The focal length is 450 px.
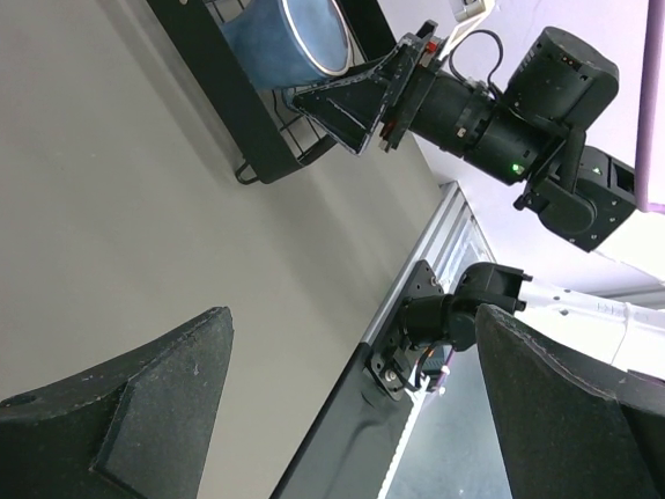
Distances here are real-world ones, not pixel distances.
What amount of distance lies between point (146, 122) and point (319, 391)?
291mm

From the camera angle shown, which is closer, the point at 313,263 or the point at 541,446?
the point at 541,446

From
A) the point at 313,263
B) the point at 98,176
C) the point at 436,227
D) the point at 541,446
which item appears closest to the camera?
the point at 541,446

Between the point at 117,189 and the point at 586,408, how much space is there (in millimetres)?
337

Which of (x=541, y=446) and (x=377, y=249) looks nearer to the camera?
(x=541, y=446)

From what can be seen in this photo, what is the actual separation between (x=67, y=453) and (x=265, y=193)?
0.39 m

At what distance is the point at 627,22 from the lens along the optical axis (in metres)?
0.55

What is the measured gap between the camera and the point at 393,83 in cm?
33.9

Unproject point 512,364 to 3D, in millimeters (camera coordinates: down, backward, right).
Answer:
(29, -112, 46)

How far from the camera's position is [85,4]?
1.132 ft

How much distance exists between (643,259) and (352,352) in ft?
0.96

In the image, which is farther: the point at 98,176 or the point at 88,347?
the point at 98,176

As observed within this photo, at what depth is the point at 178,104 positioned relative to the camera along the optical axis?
0.39 metres

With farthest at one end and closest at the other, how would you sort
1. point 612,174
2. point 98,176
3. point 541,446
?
point 612,174 > point 98,176 > point 541,446

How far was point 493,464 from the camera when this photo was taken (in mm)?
683

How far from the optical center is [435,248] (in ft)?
2.22

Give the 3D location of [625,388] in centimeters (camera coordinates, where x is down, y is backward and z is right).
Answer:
(2.4, -7.6, 5.1)

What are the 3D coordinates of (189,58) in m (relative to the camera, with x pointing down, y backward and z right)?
(-0.157, -0.376, -0.117)

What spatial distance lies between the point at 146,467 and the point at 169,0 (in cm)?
36.4

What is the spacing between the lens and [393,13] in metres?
0.66

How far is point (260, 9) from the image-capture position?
36.4cm

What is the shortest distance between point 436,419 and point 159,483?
0.56 metres

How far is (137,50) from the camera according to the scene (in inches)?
14.56
